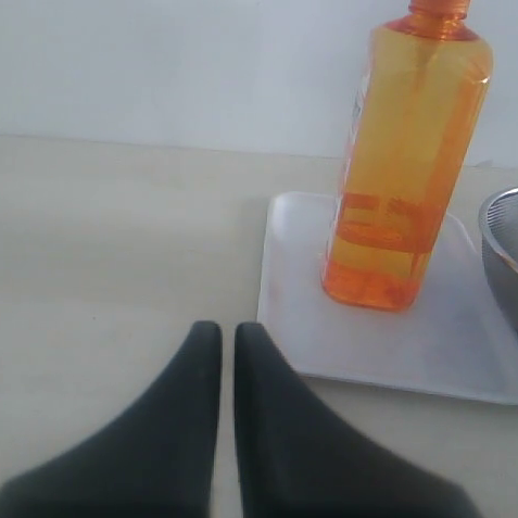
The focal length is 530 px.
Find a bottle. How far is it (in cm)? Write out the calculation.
Position in the image: (425, 84)
Endpoints: (350, 138), (460, 164)
Size in the image = √((460 − 350)² + (164 − 138)²) = 113 px
Actual size ≈ 7.5 cm
Distance = focal length × actual size ÷ size in the image = 530 × 7.5 ÷ 113 = 35.2 cm
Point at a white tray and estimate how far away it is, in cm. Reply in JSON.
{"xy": [453, 346], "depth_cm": 40.2}
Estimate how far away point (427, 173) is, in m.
0.36
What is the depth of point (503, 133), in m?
0.67
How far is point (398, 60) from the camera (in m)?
0.33
